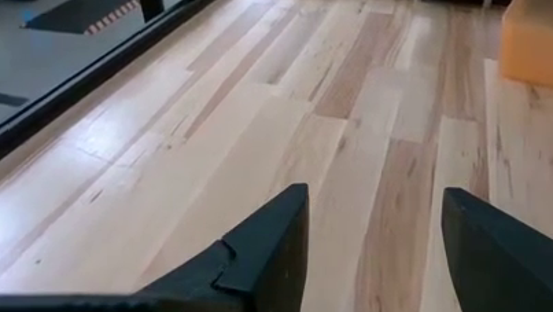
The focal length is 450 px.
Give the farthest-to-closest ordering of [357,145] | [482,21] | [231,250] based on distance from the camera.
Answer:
[482,21]
[357,145]
[231,250]

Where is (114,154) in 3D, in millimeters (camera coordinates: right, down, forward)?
(-139, -2, 412)

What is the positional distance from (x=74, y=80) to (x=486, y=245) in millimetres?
495

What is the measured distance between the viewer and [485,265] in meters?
0.078

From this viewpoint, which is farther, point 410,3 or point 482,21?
point 410,3

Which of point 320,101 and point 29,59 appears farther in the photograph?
point 29,59

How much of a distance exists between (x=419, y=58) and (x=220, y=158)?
0.279 m

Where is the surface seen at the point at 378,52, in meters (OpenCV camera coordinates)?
(0.127, -0.128, 0.537)

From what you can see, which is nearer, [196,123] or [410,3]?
[196,123]

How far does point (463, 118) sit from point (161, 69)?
0.340 m

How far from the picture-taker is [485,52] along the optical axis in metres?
0.522

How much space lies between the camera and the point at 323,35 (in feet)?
1.922

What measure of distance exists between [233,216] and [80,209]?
0.386ft

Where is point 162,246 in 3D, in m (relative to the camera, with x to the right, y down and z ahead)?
(-0.077, 0.062, 0.326)

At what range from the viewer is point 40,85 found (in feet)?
7.570

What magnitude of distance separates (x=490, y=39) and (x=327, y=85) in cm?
24.9

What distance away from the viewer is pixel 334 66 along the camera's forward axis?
514 mm

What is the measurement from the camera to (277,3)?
0.686 m

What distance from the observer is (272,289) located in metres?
0.076

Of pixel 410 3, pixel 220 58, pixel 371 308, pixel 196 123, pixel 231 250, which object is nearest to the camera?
pixel 231 250

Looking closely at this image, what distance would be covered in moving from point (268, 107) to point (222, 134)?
5.7 cm

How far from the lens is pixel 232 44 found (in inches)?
22.66

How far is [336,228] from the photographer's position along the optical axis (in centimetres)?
32.4
